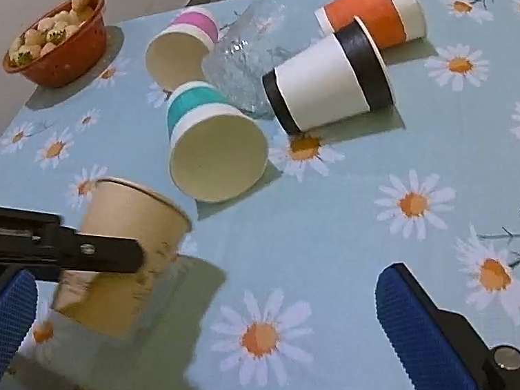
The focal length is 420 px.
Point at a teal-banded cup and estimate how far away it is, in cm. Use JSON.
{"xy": [217, 151], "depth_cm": 30.4}
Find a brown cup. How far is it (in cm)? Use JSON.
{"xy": [103, 300], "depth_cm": 22.1}
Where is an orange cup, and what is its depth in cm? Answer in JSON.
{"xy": [390, 7], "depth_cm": 32.3}
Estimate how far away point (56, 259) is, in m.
0.172
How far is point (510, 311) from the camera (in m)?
0.182
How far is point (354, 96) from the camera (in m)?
0.297
